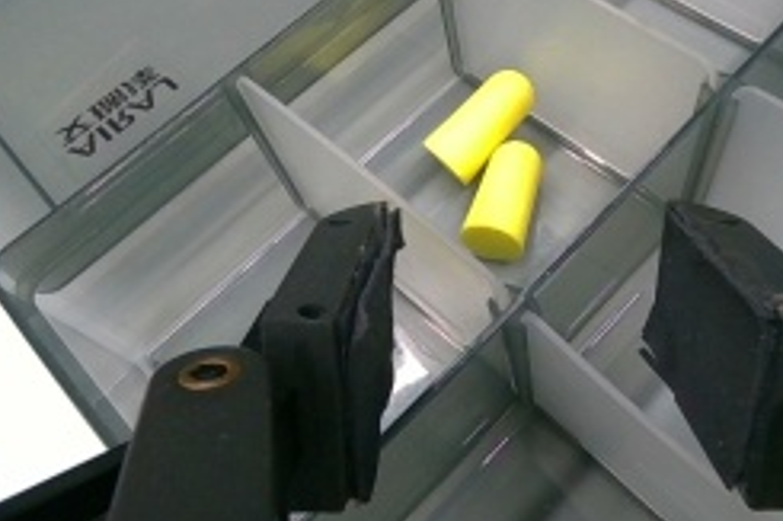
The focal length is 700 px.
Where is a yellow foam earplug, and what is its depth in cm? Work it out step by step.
Pixel: (471, 132)
Opposite edges: (445, 163), (528, 80)
Apparent size = sqrt((528 - 445)**2 + (163 - 80)**2) = 117 px
Real size ~ 2.4 cm
Distance = focal length * real size / apparent size = 700 * 2.4 / 117 = 14.4 cm
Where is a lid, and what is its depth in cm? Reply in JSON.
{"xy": [91, 4], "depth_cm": 19.1}
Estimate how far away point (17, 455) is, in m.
0.134
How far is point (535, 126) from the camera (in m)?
0.153
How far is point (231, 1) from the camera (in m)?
0.185
